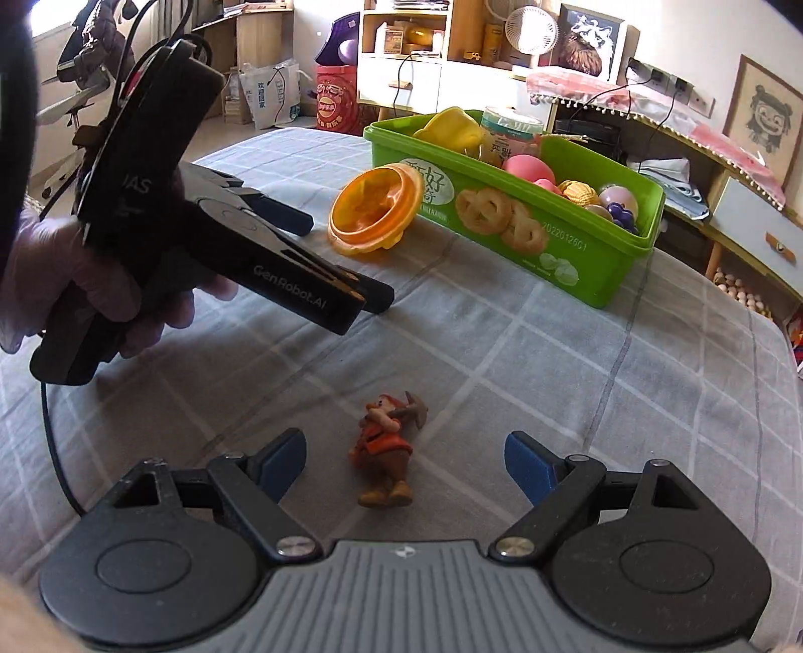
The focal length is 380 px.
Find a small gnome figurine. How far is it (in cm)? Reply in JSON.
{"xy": [380, 454], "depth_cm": 14.5}
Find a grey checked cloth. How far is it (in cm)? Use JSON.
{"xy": [673, 372], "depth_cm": 21.1}
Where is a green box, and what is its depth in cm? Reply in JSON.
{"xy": [589, 254], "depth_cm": 22.7}
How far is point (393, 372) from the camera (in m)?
0.196
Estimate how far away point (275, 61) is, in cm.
158.4
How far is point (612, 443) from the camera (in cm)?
17.4
